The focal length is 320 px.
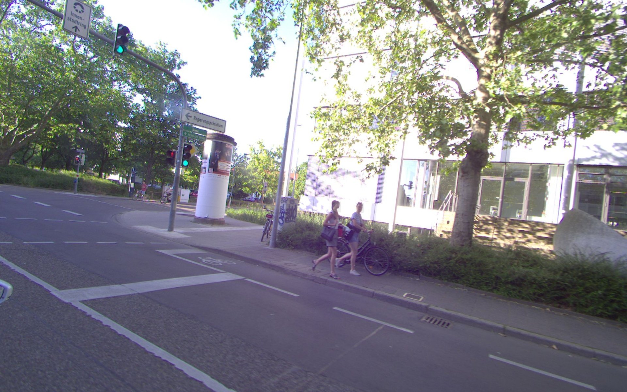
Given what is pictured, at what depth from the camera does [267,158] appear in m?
48.5

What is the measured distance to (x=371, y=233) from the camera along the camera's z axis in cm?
814

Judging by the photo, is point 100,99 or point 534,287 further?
point 100,99

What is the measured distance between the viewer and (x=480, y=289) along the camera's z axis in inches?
293

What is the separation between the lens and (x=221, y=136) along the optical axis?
49.6ft

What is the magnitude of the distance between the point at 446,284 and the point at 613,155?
1501cm

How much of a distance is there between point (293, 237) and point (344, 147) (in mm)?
4531

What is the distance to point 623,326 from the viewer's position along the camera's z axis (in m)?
6.12

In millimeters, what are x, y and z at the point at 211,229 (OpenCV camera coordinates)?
(-4320, 993, 13456)

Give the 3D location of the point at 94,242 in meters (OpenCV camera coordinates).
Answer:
(-5.38, 0.89, 7.85)

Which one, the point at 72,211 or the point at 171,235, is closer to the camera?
the point at 171,235

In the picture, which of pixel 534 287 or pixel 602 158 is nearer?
pixel 534 287

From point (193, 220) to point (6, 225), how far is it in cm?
751

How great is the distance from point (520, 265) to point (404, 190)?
52.5 feet

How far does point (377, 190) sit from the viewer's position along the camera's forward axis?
22482 mm

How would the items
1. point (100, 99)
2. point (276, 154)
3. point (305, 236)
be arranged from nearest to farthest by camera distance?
point (305, 236) < point (100, 99) < point (276, 154)

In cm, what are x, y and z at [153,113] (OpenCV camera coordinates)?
(-1583, -863, 3167)

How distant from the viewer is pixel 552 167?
1824 centimetres

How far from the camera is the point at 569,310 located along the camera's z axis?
21.6 ft

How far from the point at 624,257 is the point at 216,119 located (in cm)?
1250

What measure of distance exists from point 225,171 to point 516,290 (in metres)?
12.4

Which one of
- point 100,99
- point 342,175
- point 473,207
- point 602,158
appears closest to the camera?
point 473,207

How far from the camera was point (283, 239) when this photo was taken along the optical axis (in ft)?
34.4
